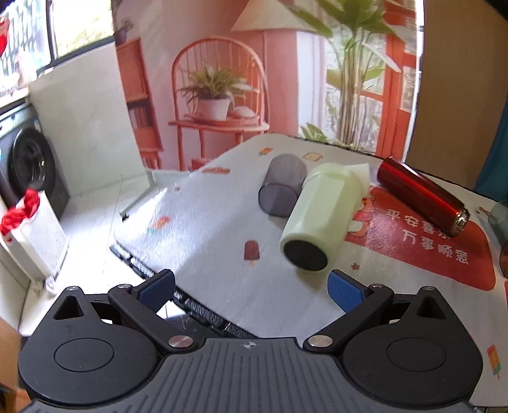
(1) Taking x as the pixel column, increasing rightward, which object would argmin over x return: the pale green cup located at (x=321, y=216) or the red metal cup located at (x=422, y=195)?
A. the red metal cup
B. the pale green cup
Solution: B
(2) If a scanner read the photo column by column starting from the right, which would it reach first: the smoky grey cup located at (x=281, y=186) or the red metal cup located at (x=422, y=195)?
A. the red metal cup
B. the smoky grey cup
Solution: A
